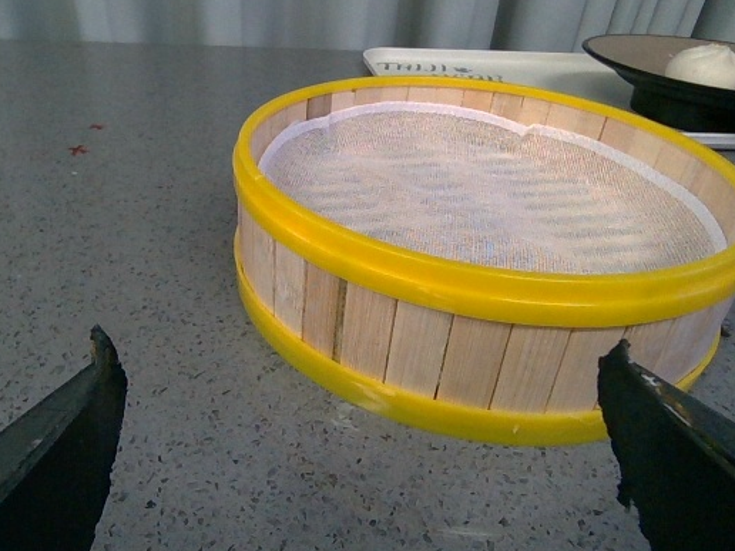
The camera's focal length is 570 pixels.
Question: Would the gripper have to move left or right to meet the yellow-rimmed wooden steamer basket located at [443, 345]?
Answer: right

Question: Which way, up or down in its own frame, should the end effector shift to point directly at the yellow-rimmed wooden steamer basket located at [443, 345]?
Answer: down

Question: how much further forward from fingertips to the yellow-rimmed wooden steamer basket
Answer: 6.4 cm

